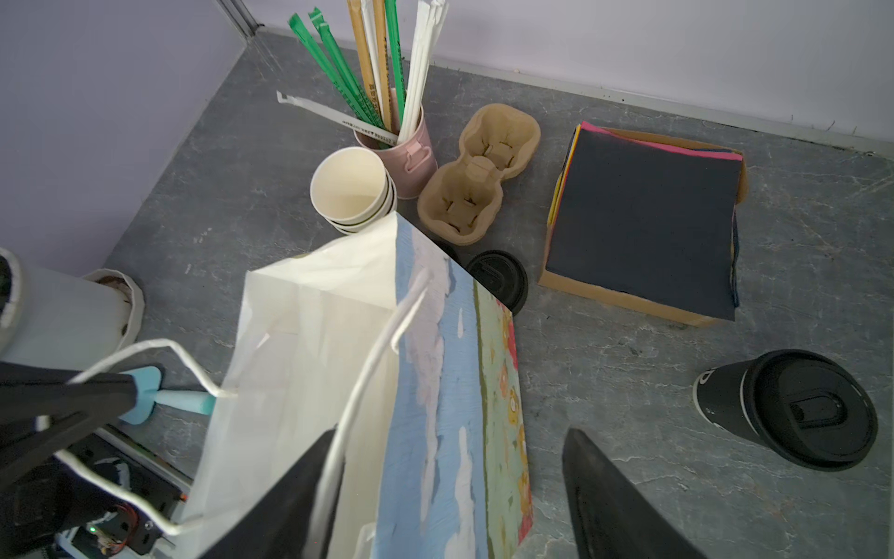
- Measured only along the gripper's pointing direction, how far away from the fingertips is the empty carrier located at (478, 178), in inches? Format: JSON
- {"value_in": 14.9}
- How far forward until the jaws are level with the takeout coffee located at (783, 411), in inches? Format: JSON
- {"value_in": 4.4}
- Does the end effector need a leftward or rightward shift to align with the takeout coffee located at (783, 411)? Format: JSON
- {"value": "right"}
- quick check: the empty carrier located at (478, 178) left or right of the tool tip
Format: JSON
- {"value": "right"}
